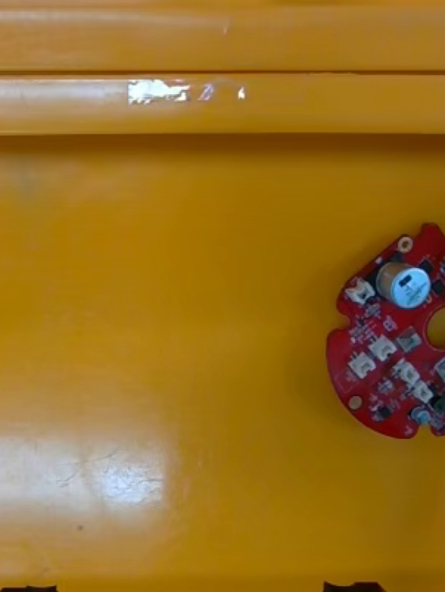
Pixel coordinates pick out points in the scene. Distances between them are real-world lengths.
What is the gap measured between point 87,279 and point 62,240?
0.061 feet

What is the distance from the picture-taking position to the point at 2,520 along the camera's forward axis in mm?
278

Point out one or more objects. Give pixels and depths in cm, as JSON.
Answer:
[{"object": "circuit board", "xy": [431, 330], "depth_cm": 25.1}]

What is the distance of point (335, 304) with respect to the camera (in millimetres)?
250

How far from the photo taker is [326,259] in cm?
24.3

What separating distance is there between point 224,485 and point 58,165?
16.6 cm

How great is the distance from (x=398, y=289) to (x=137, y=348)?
11.0 centimetres

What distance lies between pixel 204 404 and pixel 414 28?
0.17 m

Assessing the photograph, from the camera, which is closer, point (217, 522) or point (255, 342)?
point (255, 342)

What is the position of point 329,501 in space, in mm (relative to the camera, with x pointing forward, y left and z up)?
(286, -53, -103)

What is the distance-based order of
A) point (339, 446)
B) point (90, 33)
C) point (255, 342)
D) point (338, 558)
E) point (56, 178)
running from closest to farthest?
point (90, 33)
point (56, 178)
point (255, 342)
point (339, 446)
point (338, 558)

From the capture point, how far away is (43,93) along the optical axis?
0.509ft

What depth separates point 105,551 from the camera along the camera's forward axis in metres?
0.29

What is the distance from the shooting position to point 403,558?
30.3 centimetres

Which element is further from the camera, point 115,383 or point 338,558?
point 338,558

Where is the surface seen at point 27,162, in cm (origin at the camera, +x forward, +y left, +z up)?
(22.1, 7.5, 5.1)

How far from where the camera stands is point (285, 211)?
0.23m

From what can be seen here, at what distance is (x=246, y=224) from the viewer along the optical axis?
23.5 centimetres
